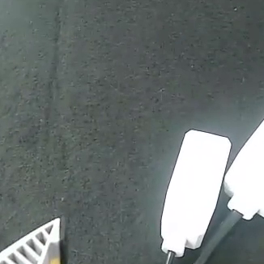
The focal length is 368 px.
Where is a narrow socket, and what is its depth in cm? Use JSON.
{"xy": [196, 189], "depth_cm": 16.6}
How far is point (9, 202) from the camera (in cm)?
21.6
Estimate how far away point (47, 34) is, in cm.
28.4
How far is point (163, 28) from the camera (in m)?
0.258
